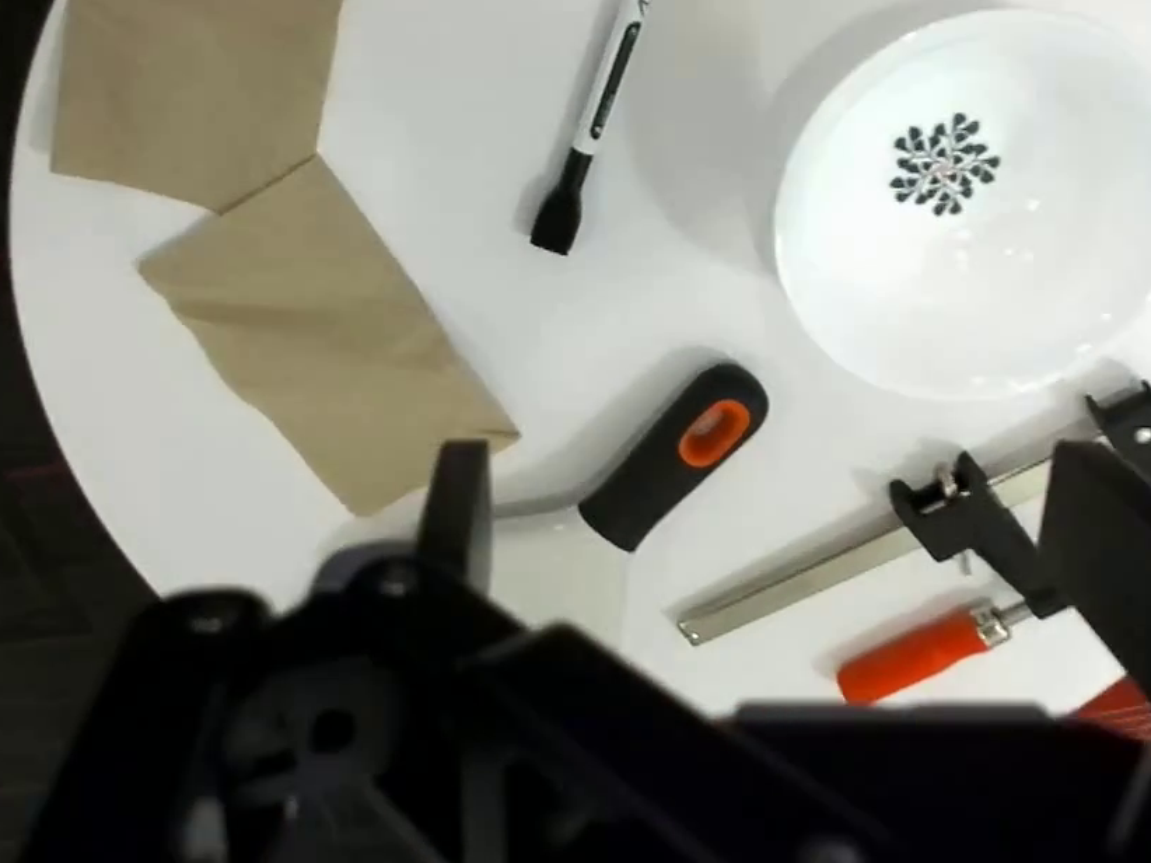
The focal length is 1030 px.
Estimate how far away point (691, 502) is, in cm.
50.8
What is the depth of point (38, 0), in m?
1.11
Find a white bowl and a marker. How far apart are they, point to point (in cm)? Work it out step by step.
White bowl: pixel (976, 244), depth ≈ 42.8 cm
Marker: pixel (559, 216), depth ≈ 43.3 cm
Difference across the image ≈ 17.4 cm
Depth difference = 43.3 - 42.8 = 0.5 cm
Straight-line distance = √(difference across the image² + depth difference²) = √(17.4² + 0.5²) = 17.4 cm
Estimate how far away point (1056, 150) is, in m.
0.40
